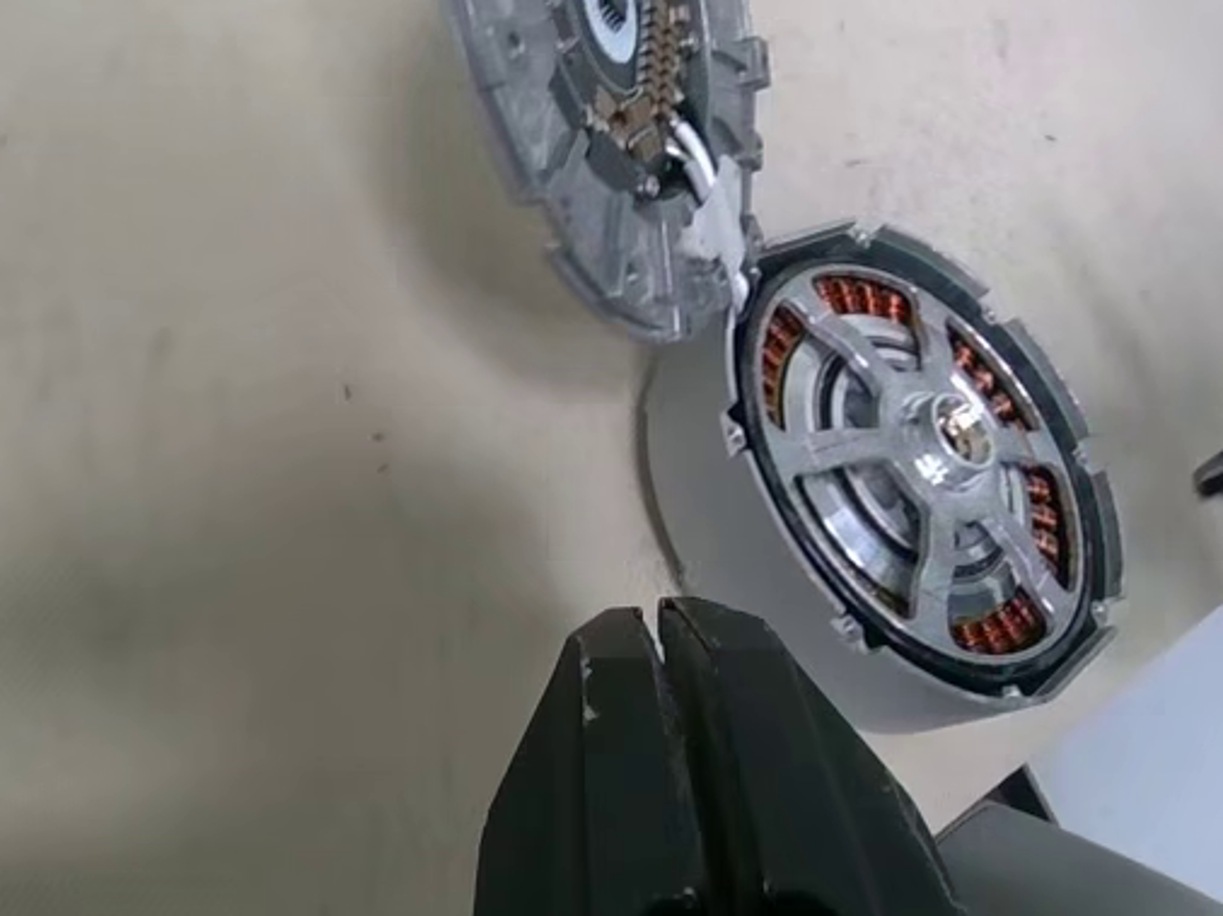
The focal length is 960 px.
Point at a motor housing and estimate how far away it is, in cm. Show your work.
Pixel: (752, 574)
Edges: (726, 336), (1078, 670)
Size in the image = √((1078 - 726)² + (670 - 336)²) = 485 px
Actual size ≈ 8.1 cm
Distance = focal length × actual size / size in the image = 960 × 8.1 / 485 = 16.0 cm
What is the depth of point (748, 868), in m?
0.063
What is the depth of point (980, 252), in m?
0.248
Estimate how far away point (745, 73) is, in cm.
15.8
